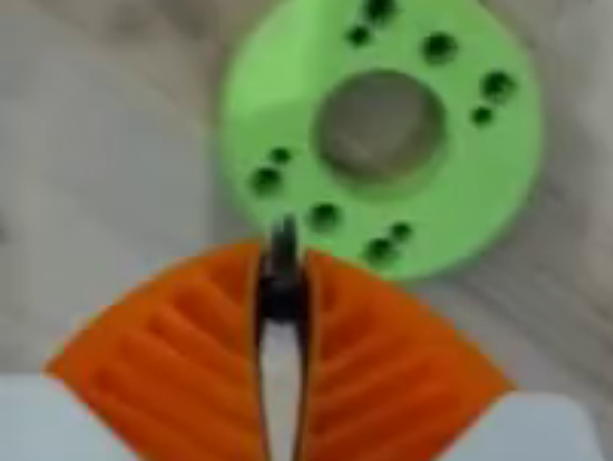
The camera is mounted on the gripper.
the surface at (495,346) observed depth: 13.8 in
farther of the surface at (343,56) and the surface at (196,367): the surface at (343,56)
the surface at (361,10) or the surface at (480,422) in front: the surface at (480,422)
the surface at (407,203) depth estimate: 12.4 in
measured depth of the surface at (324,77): 11.9 in
